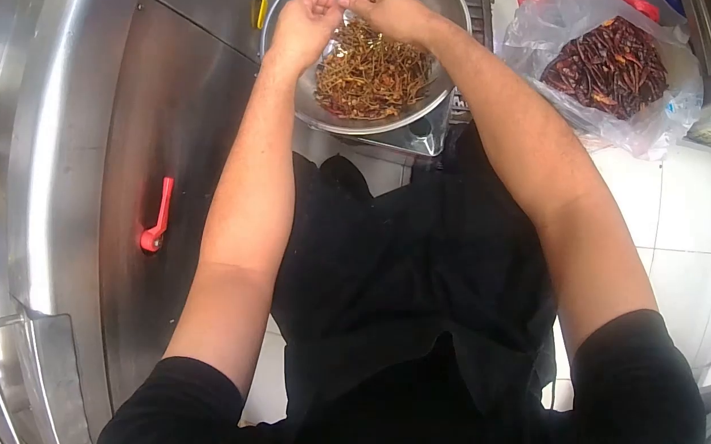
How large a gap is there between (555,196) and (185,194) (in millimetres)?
437

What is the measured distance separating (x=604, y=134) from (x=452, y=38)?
27.7cm

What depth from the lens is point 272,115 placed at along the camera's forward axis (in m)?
0.376

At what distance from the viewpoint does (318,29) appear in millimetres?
387

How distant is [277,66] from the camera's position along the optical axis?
1.225 ft

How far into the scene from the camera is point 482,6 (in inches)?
31.90

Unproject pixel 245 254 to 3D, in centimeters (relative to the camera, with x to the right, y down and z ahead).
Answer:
(-11.6, 3.7, 36.2)

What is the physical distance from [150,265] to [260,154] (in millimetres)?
198

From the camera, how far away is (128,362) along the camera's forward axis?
1.140 feet

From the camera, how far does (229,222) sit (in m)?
0.357

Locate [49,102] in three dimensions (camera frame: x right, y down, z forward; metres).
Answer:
(-0.259, -0.097, 0.200)

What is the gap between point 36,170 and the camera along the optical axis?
20.4 centimetres

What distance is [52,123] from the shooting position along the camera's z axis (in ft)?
0.673

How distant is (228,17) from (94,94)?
0.343 m

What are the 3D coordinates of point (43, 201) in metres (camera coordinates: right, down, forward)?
(-0.261, -0.009, 0.209)

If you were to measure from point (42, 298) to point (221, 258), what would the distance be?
196mm

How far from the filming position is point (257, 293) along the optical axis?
0.356 m
